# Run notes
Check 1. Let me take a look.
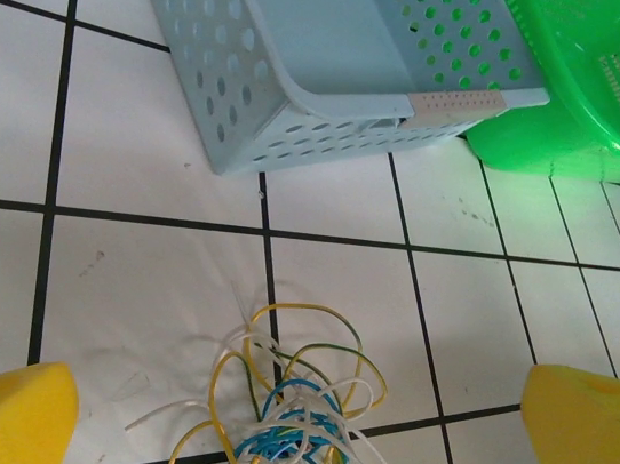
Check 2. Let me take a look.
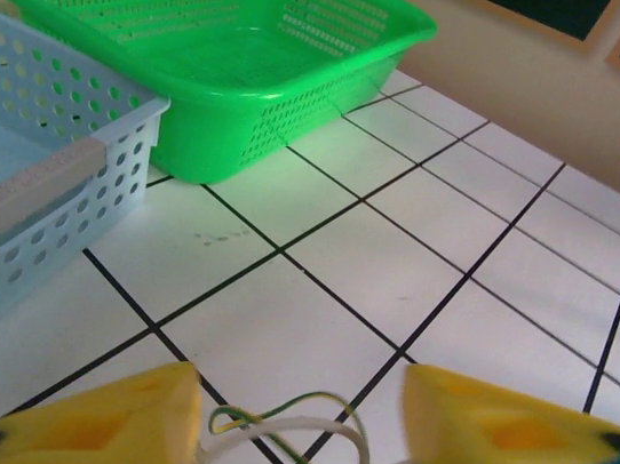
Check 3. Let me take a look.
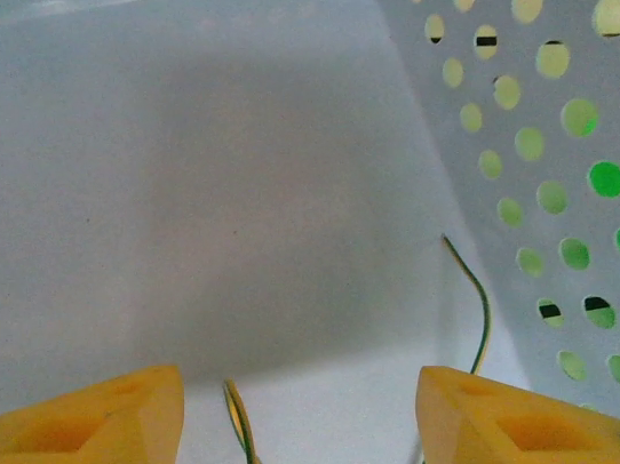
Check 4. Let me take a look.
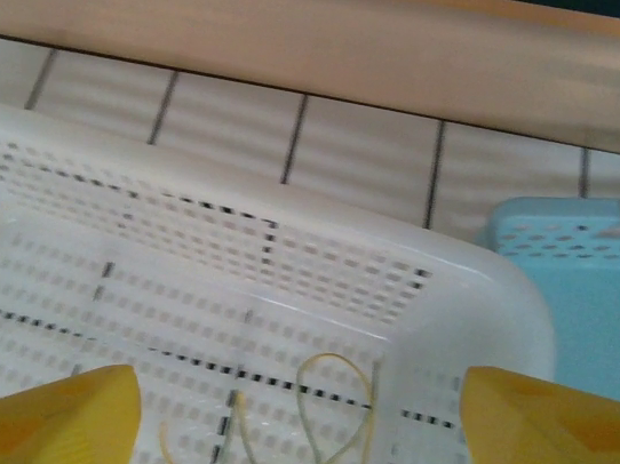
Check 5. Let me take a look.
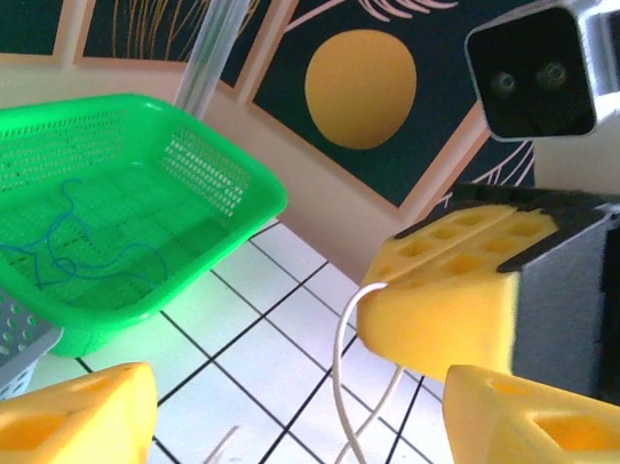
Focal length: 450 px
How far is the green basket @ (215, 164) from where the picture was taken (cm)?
62.6cm.

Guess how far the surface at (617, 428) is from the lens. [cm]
6.9cm.

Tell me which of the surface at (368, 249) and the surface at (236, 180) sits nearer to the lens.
The surface at (236, 180).

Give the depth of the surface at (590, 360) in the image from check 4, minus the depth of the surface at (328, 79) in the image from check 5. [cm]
-42.2cm.

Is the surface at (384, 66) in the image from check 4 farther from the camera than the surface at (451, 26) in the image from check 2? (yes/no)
No.

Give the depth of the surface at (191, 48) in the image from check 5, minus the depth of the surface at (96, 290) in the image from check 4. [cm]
45.7cm.

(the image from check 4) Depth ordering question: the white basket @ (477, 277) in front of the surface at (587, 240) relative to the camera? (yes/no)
Yes.

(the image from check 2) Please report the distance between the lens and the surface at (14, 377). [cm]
19.9cm.

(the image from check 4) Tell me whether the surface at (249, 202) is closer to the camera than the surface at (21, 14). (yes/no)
Yes.

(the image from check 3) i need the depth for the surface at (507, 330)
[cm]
14.0cm.

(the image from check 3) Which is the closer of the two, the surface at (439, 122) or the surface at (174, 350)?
The surface at (174, 350).

